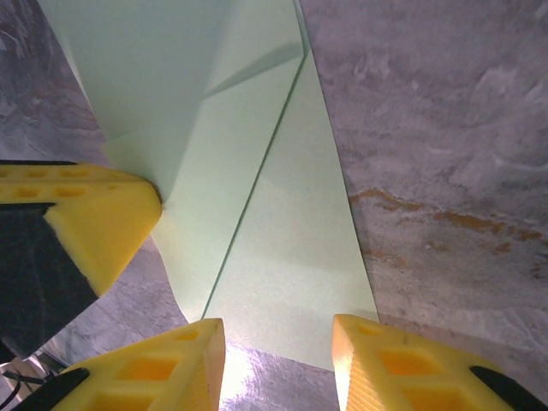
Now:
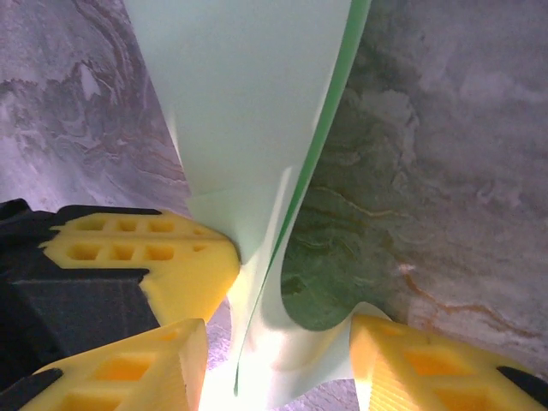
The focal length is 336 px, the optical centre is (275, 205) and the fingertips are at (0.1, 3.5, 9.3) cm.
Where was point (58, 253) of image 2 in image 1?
out of view
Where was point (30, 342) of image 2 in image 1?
out of view
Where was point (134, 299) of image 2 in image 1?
[40, 232]
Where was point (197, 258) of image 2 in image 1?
[111, 195]
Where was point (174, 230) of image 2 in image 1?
[88, 175]
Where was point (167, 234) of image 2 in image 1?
[80, 178]
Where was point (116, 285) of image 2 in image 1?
[18, 217]
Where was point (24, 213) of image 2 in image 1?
out of view
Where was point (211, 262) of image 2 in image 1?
[128, 199]
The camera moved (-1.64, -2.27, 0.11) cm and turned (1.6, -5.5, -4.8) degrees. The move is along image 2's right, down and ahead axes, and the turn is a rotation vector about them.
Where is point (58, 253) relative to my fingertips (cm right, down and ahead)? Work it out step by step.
In image 1: out of view, so can't triangulate
Estimated depth ≈ 10.5 cm
Right of the camera = (x - centre x) × depth / focal length = (58 - 275) × 10.5 / 336 = -6.8 cm
Down from the camera = (y - centre y) × depth / focal length = (253 - 205) × 10.5 / 336 = 1.5 cm
From the fingertips = (right, down, depth) - fingertips = (-6.8, 1.5, 10.5) - (0.1, 3.5, 9.3) = (-6.9, -2.0, 1.2) cm
Between the fingers? no
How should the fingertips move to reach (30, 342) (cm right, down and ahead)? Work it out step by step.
In image 1: out of view, so can't triangulate
Estimated depth ≈ 10.4 cm
Right of the camera = (x - centre x) × depth / focal length = (30 - 275) × 10.4 / 336 = -7.6 cm
Down from the camera = (y - centre y) × depth / focal length = (342 - 205) × 10.4 / 336 = 4.2 cm
From the fingertips = (right, down, depth) - fingertips = (-7.6, 4.2, 10.4) - (0.1, 3.5, 9.3) = (-7.7, 0.7, 1.1) cm
Between the fingers? no
